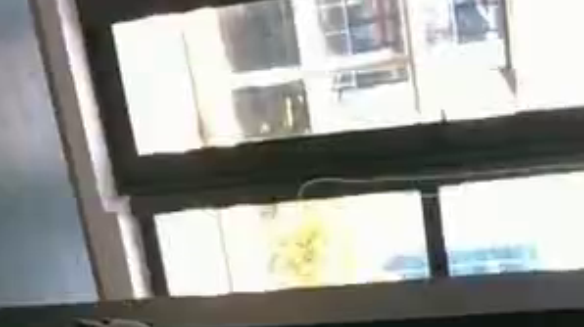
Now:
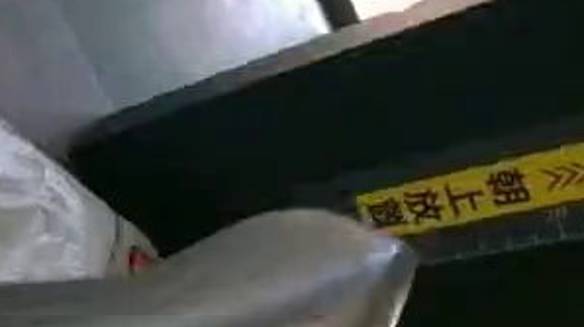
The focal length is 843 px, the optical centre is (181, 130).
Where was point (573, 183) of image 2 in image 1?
out of view
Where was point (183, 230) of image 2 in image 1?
out of view
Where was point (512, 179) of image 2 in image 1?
out of view
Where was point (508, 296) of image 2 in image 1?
out of view
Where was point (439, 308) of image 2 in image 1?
out of view
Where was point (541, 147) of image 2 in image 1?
out of view
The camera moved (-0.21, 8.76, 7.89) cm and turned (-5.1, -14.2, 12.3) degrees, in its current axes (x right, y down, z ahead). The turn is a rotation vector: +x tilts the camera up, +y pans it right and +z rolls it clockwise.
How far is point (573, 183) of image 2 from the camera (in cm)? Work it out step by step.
In image 1: out of view, so can't triangulate
Depth by eye ≈ 29.5 cm
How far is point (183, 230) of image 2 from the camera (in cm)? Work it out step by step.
In image 1: out of view, so can't triangulate
Depth by eye ≈ 38.0 cm
